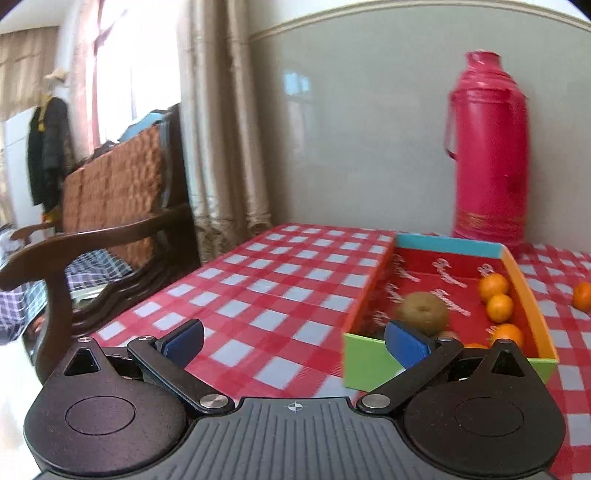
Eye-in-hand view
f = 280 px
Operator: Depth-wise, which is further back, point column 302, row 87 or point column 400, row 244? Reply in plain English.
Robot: Of point column 302, row 87 and point column 400, row 244, the one sitting further away is point column 302, row 87.
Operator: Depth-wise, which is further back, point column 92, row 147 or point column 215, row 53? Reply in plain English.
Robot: Of point column 92, row 147 and point column 215, row 53, the one sitting further away is point column 92, row 147.
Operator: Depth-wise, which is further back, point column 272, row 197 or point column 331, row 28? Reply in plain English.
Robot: Of point column 272, row 197 and point column 331, row 28, the one sitting further away is point column 272, row 197.
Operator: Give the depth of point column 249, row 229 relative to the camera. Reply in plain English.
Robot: From the lens, point column 249, row 229 is about 69.6 cm away.
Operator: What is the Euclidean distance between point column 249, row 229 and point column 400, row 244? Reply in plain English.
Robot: The distance of point column 249, row 229 from point column 400, row 244 is about 42.5 cm.
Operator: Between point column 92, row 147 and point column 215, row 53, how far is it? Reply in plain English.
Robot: Going straight from point column 215, row 53 to point column 92, row 147 covers 138.2 cm.
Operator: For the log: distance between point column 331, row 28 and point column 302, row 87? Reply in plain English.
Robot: From point column 331, row 28 to point column 302, row 87 it is 17.3 cm.
